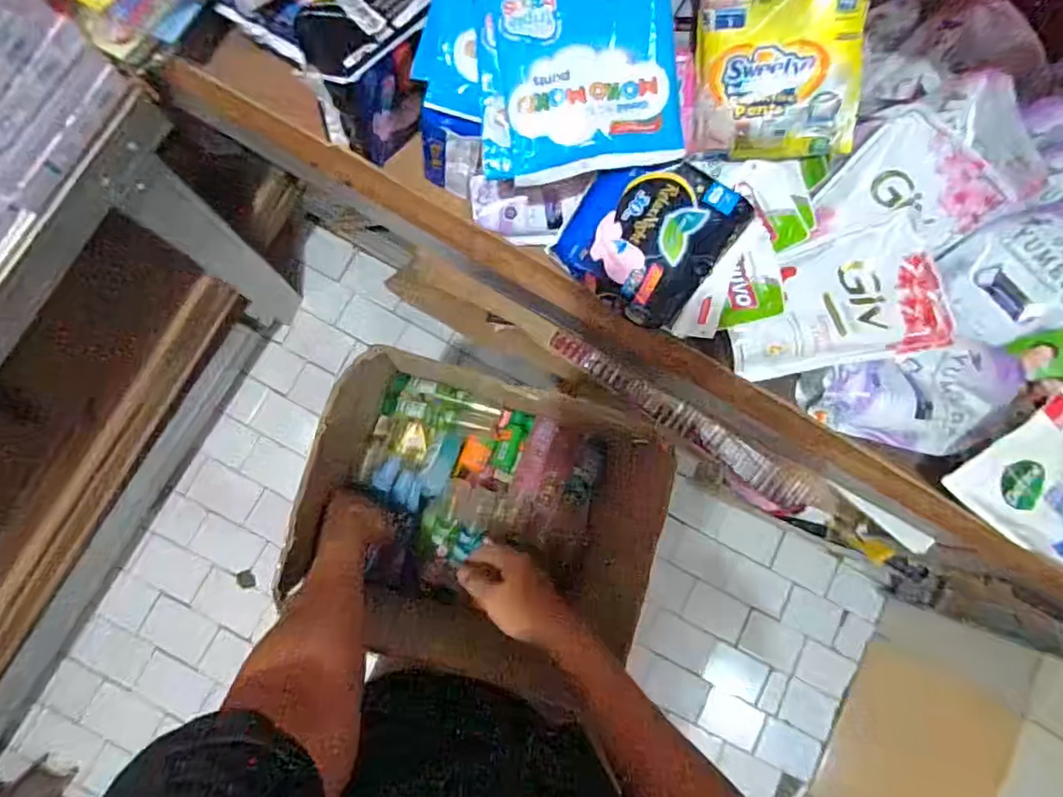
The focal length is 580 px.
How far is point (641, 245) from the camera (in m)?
0.479
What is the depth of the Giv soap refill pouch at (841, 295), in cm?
55.2
